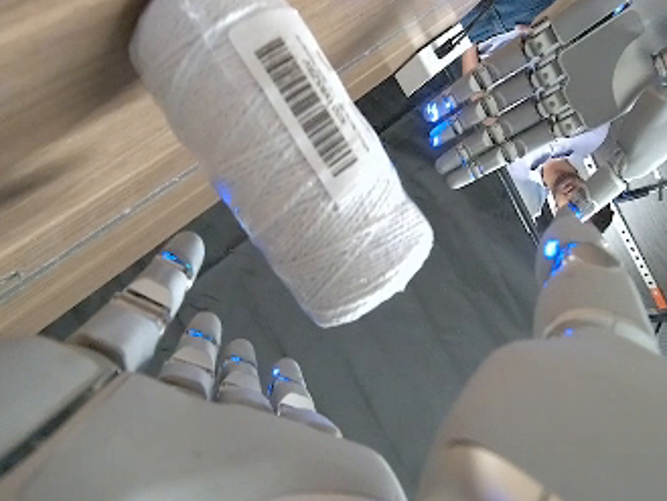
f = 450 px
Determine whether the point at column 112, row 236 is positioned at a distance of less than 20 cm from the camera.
No.
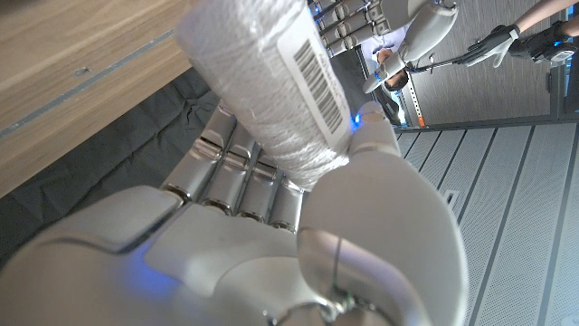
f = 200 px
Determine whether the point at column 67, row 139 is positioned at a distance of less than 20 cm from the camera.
No.
